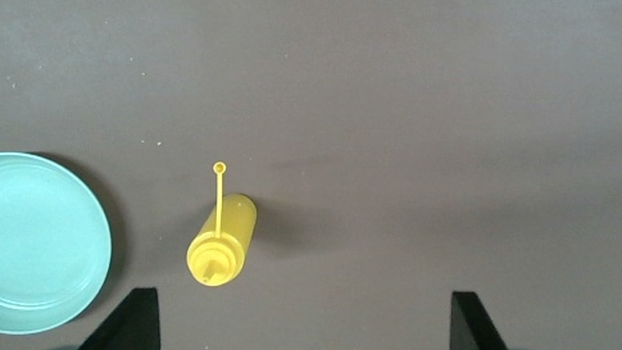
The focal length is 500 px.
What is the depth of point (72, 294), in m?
0.543
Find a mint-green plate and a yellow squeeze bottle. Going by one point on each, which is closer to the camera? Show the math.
Mint-green plate: at (19, 228), depth ≈ 53.8 cm
Yellow squeeze bottle: at (216, 257), depth ≈ 40.5 cm
Depths: 40.5 < 53.8
Closer: yellow squeeze bottle
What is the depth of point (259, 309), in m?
0.567
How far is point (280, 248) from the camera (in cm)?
56.1
